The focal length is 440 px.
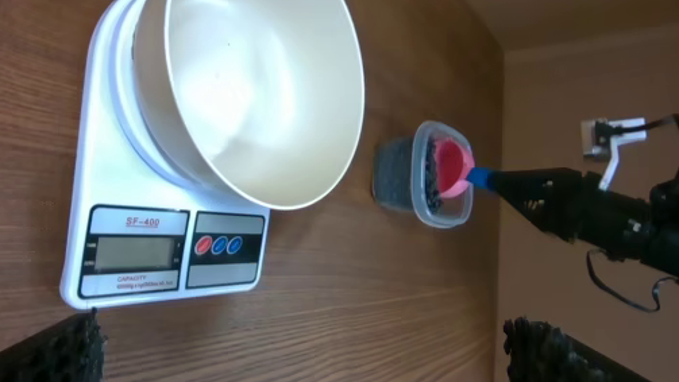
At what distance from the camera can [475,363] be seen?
2.726 ft

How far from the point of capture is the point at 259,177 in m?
0.300

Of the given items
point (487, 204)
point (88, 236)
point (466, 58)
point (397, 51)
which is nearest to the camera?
point (88, 236)

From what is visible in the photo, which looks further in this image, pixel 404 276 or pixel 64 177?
pixel 404 276

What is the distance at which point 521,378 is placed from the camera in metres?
0.098

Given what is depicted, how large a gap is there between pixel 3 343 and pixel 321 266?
28.0 cm

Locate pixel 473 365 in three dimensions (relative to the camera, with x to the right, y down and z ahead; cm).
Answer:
(24.3, 31.9, 81.8)

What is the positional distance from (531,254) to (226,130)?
78.2 centimetres

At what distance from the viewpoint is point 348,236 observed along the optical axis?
0.493 m

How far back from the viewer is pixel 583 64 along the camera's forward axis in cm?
88.8

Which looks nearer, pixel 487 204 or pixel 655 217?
pixel 655 217

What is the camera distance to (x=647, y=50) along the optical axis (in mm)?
826

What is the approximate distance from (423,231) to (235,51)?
16.67 inches

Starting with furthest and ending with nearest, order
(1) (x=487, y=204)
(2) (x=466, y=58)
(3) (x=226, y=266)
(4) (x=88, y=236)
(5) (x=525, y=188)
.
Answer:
(1) (x=487, y=204) > (2) (x=466, y=58) > (5) (x=525, y=188) > (3) (x=226, y=266) > (4) (x=88, y=236)

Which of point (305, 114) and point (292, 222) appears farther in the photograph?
point (292, 222)

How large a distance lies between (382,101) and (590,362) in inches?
19.54

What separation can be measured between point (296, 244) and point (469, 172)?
0.237 m

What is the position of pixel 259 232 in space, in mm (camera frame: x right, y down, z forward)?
(-65, 34, 352)

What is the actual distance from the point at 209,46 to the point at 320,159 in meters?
0.108

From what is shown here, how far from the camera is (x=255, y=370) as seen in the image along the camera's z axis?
377 millimetres

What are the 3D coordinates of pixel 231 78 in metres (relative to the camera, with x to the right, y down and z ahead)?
(-0.077, -0.080, 0.306)

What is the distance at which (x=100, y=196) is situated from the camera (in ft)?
0.806

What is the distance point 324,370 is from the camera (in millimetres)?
455
